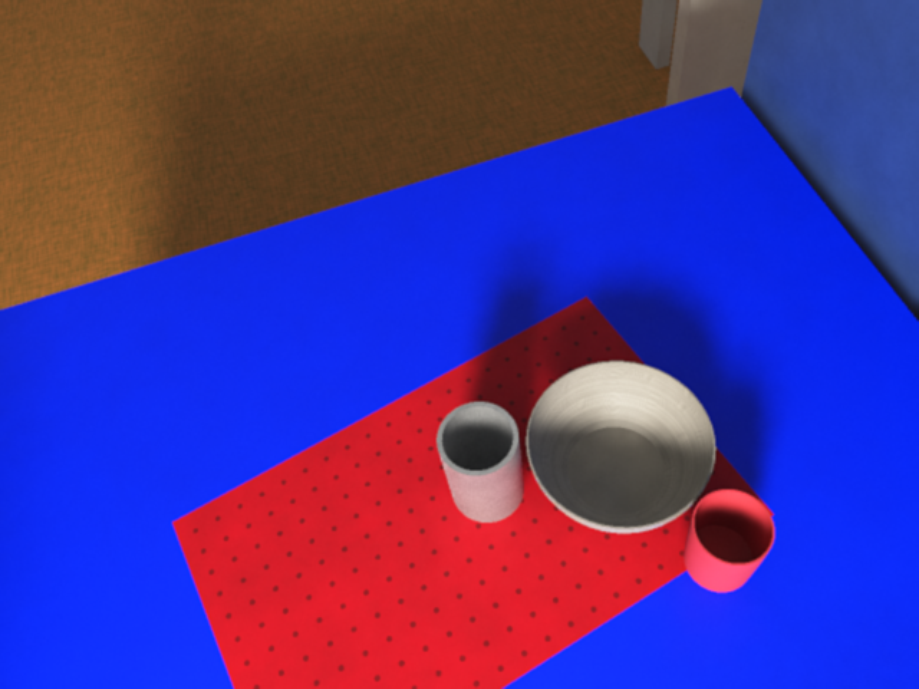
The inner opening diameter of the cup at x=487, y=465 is 6.3 cm.
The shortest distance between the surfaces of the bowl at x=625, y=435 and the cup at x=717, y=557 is 0.6 cm.
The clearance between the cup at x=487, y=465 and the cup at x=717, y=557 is 15.4 cm.
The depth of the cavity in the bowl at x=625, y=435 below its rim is 6.5 cm.
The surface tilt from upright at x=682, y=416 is 27°.
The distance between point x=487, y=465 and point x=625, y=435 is 14.1 cm.
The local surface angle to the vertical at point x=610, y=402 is 38°.
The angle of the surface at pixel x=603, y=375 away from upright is 16°.
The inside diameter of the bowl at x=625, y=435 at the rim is 16.6 cm.
